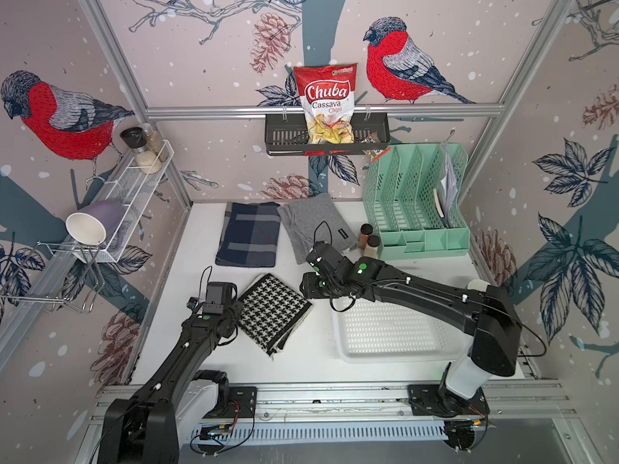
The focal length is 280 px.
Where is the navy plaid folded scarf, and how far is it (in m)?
(250, 234), 1.099 m
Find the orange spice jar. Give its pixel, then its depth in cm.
(366, 229), 100.9 cm
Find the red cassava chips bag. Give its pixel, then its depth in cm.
(327, 92), 81.9 cm
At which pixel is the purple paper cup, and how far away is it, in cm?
(95, 225), 61.9 cm
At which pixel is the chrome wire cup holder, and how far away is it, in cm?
(58, 275), 60.2 cm
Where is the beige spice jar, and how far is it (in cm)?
(373, 243), 97.0 cm
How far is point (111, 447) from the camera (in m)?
0.397
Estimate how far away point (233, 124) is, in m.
1.025
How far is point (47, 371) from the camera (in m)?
0.615
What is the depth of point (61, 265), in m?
0.610
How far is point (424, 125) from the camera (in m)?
1.031
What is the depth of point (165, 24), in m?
0.780
